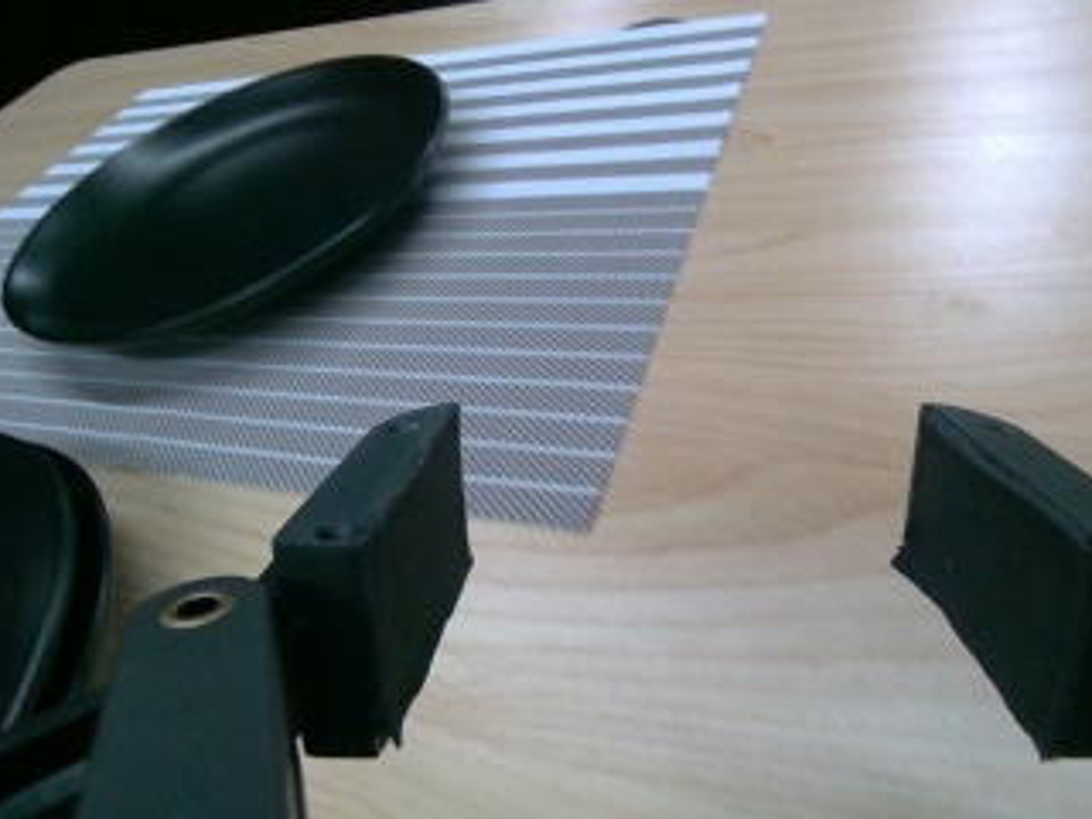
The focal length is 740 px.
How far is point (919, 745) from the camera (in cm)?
14.8
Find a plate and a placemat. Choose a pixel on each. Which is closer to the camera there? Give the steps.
Plate: at (237, 199), depth ≈ 36.4 cm
Placemat: at (493, 315), depth ≈ 26.6 cm
Comparison: 26.6 < 36.4
Answer: placemat
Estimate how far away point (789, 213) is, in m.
0.263
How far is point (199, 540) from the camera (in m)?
0.234
